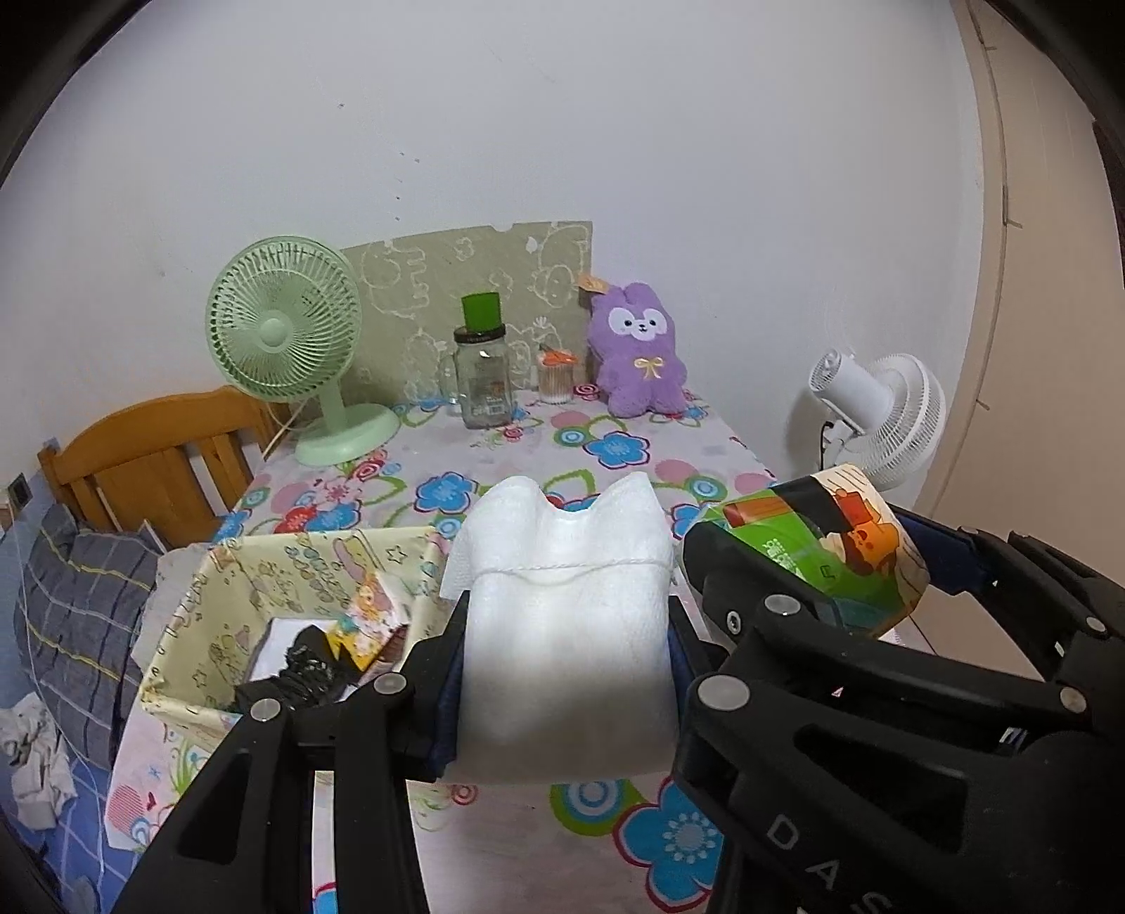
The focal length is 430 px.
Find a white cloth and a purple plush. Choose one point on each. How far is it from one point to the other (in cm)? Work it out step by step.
White cloth: at (568, 693), depth ≈ 8.4 cm
Purple plush: at (631, 335), depth ≈ 60.1 cm
Gap across the image ≈ 28.7 cm
Depth gap = 60.1 − 8.4 = 51.7 cm
Distance = √(gap across the image² + depth gap²) = √(28.7² + 51.7²) = 59.1 cm
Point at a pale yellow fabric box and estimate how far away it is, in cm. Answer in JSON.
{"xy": [247, 582], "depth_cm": 28.0}
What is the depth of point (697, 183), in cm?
56.3
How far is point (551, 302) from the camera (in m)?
0.659
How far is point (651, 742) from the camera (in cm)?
7.9
